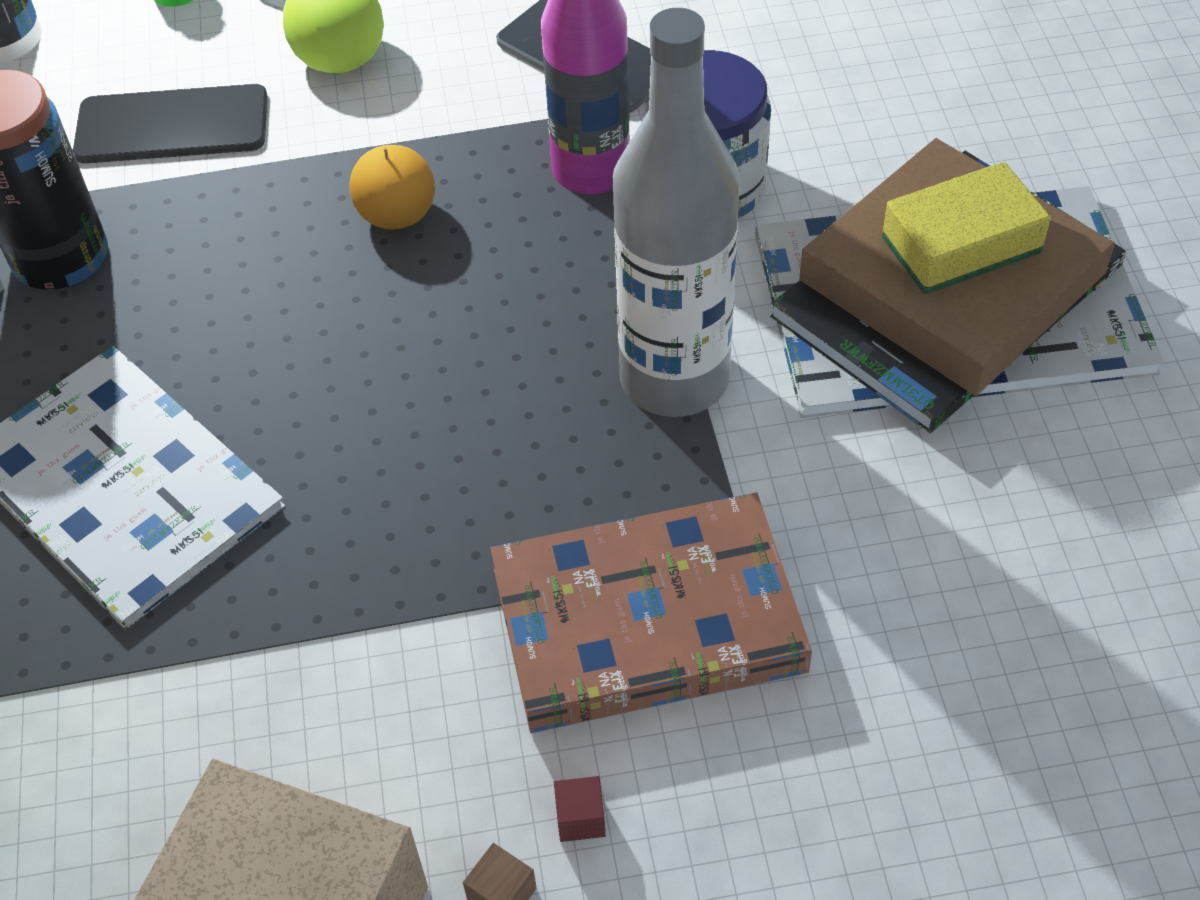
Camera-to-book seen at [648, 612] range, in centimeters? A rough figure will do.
Around 101 cm.

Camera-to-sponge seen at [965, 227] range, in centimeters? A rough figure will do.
Around 110 cm.

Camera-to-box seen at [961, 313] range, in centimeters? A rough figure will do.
Around 110 cm.

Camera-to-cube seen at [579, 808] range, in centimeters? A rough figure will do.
Around 94 cm.

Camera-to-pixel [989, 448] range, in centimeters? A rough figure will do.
Around 111 cm.

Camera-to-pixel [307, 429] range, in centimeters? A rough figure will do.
Around 113 cm.

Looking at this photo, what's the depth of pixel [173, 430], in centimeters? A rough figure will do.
Around 112 cm.

